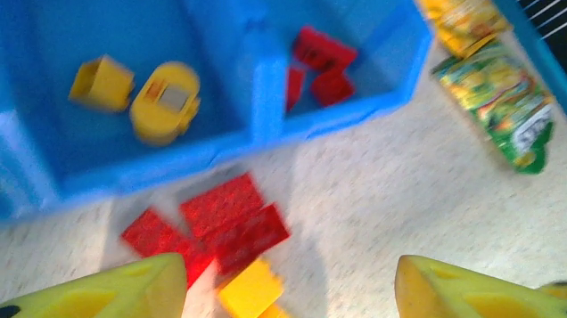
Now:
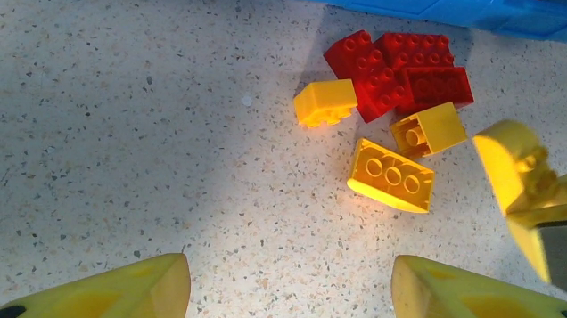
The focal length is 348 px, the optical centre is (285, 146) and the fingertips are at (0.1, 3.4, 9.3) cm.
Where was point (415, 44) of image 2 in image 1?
[215, 203]
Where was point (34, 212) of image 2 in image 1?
out of view
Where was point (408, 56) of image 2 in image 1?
[208, 219]
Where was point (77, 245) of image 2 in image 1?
out of view
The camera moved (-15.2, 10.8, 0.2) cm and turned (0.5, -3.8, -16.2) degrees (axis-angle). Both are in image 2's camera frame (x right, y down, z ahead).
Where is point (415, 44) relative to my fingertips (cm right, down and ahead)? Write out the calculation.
Same point in image 1: (215, 203)
Lens distortion: small
With the camera's turn undone = (215, 203) rotated by (-0.5, 3.8, 16.2) degrees = (225, 187)
Disparity in x = 225 - 415 = -190 px
Pixels from centre = 225 - 285 = -60 px
Depth = (focal length * move right - pixels from centre * move ahead) / disparity = (348 * (-15.2) - (-60) * 0.2) / (-190) = (-5289.6 - (-12)) / (-190) = -5277.6 / (-190) = 27.8 cm
Right of the camera = (x - centre x) * depth / focal length = (415 - 285) * 27.8 / 348 = 10.4 cm
Down from the camera = (y - centre y) * depth / focal length = (44 - 146) * 27.8 / 348 = -8.1 cm
From the fingertips = (right, down, depth) - fingertips = (10.4, -8.1, 27.8) - (0.1, 3.4, 9.3) = (10.3, -11.5, 18.5) cm
Between the fingers? no
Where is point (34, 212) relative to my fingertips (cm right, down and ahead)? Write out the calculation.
Same point in image 1: out of view, so can't triangulate
Depth by eye: about 18.1 cm
Right of the camera: about -13.2 cm
Down from the camera: about 3.5 cm
From the fingertips = (right, down, depth) - fingertips = (-13.2, 3.5, 18.1) - (0.1, 3.4, 9.3) = (-13.3, 0.1, 8.8) cm
Between the fingers? no
